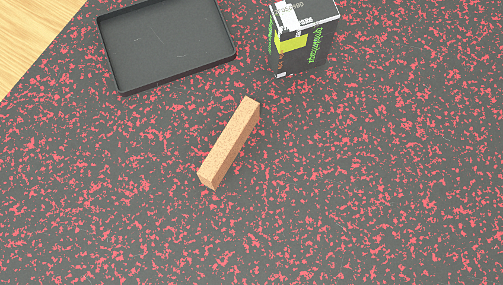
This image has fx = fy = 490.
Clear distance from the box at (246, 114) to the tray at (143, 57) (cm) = 7
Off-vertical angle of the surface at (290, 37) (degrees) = 0
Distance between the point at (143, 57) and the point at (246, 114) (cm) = 17
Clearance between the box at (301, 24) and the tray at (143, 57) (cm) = 4
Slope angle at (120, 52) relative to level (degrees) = 0
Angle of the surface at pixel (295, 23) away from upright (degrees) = 90
